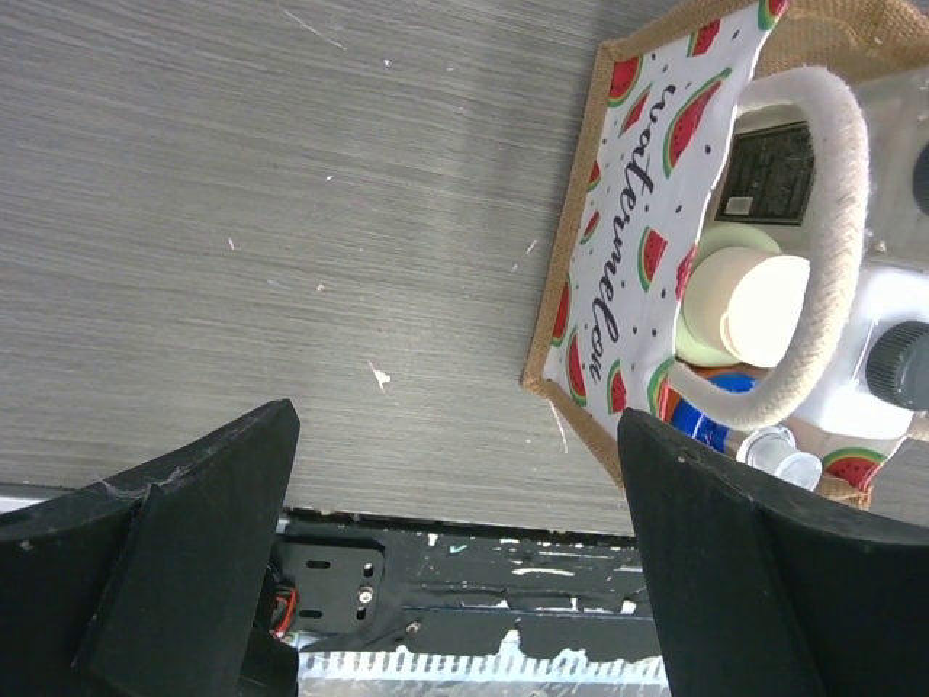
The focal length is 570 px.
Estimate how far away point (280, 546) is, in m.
0.380
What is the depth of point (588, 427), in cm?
31.0
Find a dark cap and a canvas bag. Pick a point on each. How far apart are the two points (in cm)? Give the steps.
Dark cap: pixel (897, 359), depth: about 22.3 cm
Canvas bag: pixel (862, 39), depth: about 23.6 cm
Offset in the image plane: about 13.4 cm
Depth offset = 23.6 - 22.3 = 1.3 cm
Distance = sqrt(offset in the image plane^2 + depth offset^2) = sqrt(13.4^2 + 1.3^2) = 13.5 cm
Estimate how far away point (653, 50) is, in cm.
29.4
